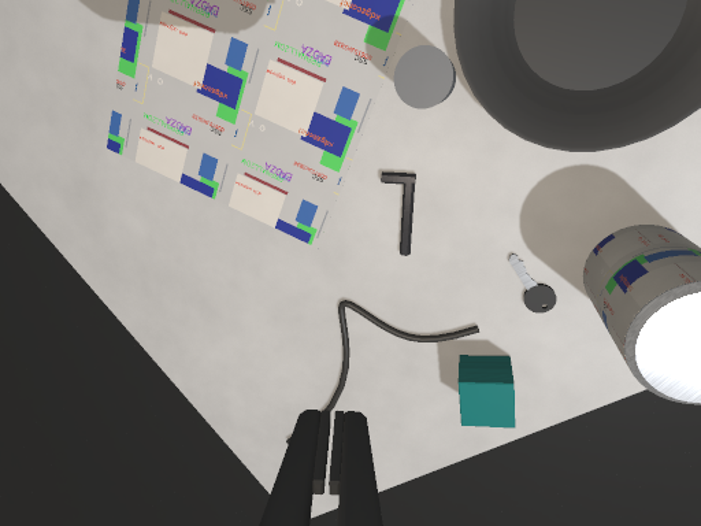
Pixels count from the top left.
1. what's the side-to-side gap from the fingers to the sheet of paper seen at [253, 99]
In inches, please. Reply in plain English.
The lateral shift required before the jaws line up with the sheet of paper seen at [253, 99] is 3.2 inches left.
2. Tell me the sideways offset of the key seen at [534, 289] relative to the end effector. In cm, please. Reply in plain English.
Seen from the wrist camera, the key seen at [534, 289] is offset from the fingertips by 13.9 centimeters right.
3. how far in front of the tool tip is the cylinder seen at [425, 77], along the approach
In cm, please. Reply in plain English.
The approach depth from the fingertips to the cylinder seen at [425, 77] is about 21.5 centimeters.
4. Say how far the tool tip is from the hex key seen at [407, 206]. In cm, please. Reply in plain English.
Measured at the fingertips, my distance to the hex key seen at [407, 206] is 26.2 centimeters.
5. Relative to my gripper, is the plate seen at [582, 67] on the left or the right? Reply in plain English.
Aligning the TCP with the plate seen at [582, 67] requires a shift to the right.
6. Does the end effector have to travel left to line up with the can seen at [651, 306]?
No.
